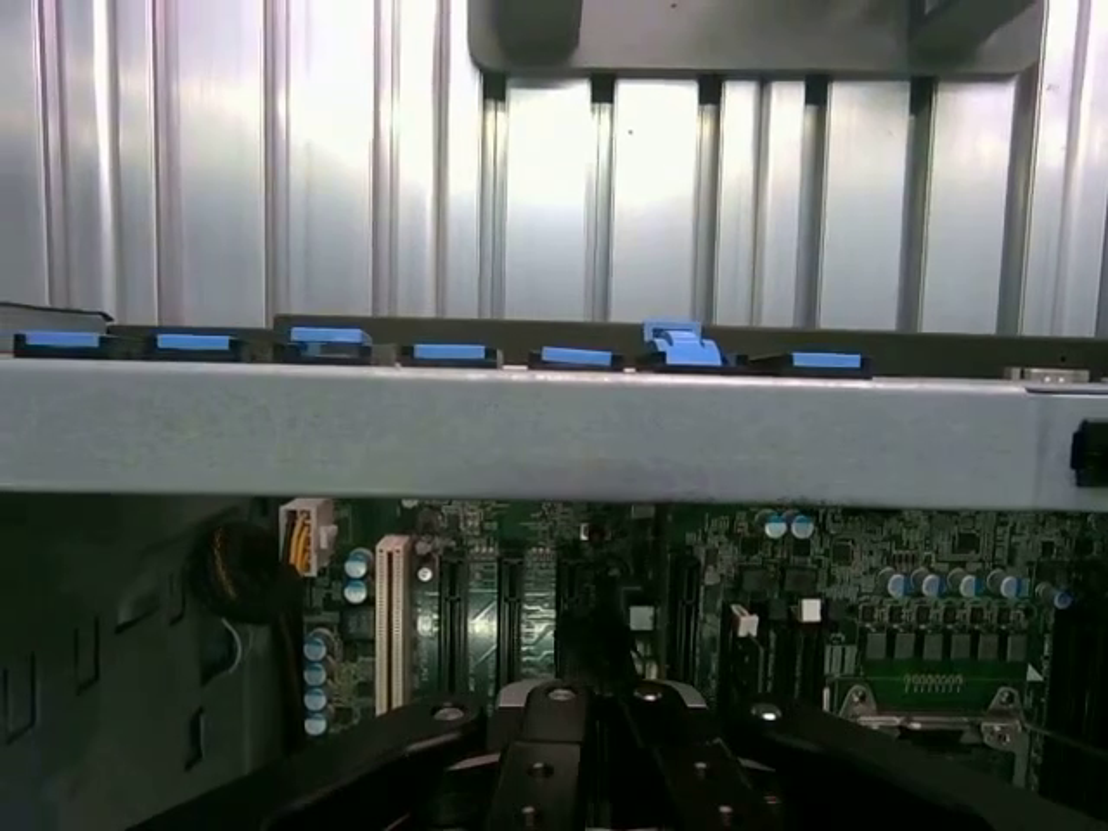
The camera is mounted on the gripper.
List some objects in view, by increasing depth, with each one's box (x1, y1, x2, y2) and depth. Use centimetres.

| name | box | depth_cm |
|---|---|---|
| grey metal bar | [0, 360, 1108, 511] | 8.6 |
| blue plastic clip | [156, 334, 232, 351] | 10.7 |
| blue plastic clip | [21, 331, 102, 350] | 10.7 |
| blue plastic clip | [540, 346, 615, 367] | 10.9 |
| blue plastic clip | [412, 343, 486, 362] | 10.9 |
| blue plastic clip | [289, 327, 372, 346] | 11.0 |
| blue plastic clip | [791, 351, 862, 370] | 11.1 |
| blue plastic clip | [644, 320, 724, 367] | 12.0 |
| black cable bundle | [189, 521, 303, 750] | 18.3 |
| green motherboard | [305, 500, 1105, 788] | 24.6 |

